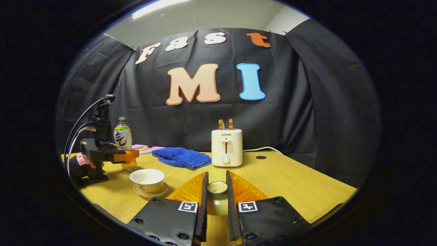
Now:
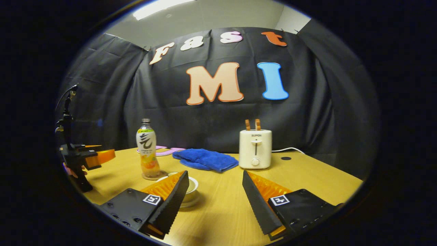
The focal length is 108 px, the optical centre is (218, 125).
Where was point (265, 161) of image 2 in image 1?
[236, 160]
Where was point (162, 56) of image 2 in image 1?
[147, 56]
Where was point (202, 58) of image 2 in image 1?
[184, 59]
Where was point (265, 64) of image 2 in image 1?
[245, 65]
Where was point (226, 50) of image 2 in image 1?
[208, 51]
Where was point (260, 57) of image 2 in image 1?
[240, 59]
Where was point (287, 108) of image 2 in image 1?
[264, 108]
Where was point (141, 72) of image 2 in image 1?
[126, 71]
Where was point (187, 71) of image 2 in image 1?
[169, 72]
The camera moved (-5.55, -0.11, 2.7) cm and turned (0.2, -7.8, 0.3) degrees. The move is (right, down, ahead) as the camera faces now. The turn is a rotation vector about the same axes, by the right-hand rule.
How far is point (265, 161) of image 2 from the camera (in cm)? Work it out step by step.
Same point in image 1: (236, 160)
Lens distortion: too large to triangulate
Estimated depth ≈ 38.5 cm
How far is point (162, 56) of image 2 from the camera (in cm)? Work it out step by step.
Same point in image 1: (147, 56)
Lens distortion: too large to triangulate
Estimated depth ≈ 86.7 cm
